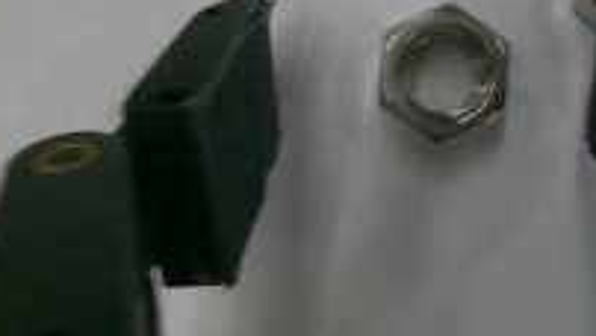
Q: How much distance separates the camera from the spot at <508, 246>? [centimeters]
A: 11.3
Q: If I'm looking through this camera, how far away is the spot at <402, 89>? [centimeters]
A: 10.2
Q: Not the pixel distance, the real one: how far is the spot at <272, 101> from the spot at <84, 228>? [centimeters]
A: 4.8
Q: Give me the range from the camera to the spot at <579, 166>. [centimeters]
A: 11.0
Q: How far does the spot at <84, 228> lie from the point of view of this shot? [centimeters]
A: 6.6
Q: For this image, determine the depth of the spot at <553, 137>. [centimeters]
A: 11.1
